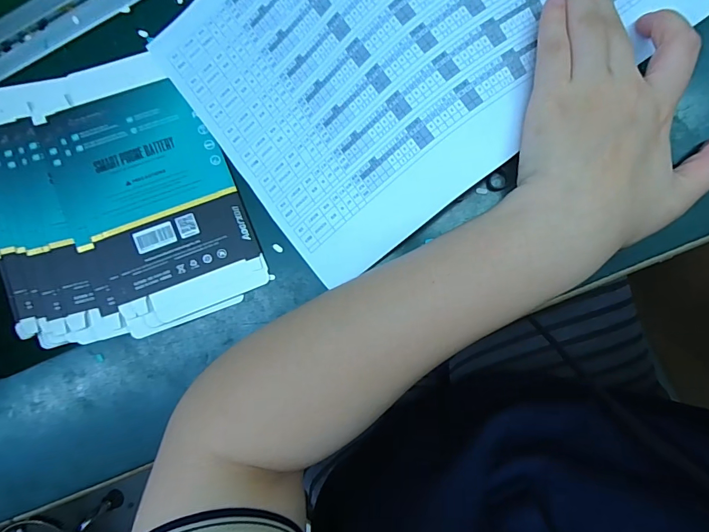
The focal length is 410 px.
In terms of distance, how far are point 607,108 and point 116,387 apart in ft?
1.164

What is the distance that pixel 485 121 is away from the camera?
223mm

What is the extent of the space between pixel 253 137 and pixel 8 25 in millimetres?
217

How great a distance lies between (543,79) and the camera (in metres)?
0.213

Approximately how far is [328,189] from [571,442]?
0.690ft

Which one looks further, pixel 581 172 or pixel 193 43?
pixel 193 43

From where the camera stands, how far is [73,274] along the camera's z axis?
275mm

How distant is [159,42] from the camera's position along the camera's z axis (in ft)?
0.927

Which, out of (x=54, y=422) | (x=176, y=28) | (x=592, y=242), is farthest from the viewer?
(x=54, y=422)

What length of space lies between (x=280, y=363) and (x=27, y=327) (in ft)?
0.619

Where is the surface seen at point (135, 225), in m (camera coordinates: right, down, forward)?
(-0.141, -0.026, 0.272)

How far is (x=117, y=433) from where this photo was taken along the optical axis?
303 millimetres

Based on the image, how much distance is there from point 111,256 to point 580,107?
0.289 meters

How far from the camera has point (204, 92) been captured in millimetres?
278

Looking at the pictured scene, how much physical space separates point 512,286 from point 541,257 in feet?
0.065

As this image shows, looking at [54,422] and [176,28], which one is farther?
[54,422]

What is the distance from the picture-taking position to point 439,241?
216mm

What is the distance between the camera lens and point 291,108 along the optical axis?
0.262m

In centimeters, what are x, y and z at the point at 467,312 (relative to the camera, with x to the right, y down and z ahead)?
(5.6, 2.3, 19.8)

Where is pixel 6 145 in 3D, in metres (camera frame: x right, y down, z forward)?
(-0.225, -0.078, 0.276)

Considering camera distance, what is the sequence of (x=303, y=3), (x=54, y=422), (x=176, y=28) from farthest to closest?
(x=54, y=422) > (x=176, y=28) > (x=303, y=3)

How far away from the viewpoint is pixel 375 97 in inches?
9.42

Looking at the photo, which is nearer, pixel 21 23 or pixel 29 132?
pixel 29 132
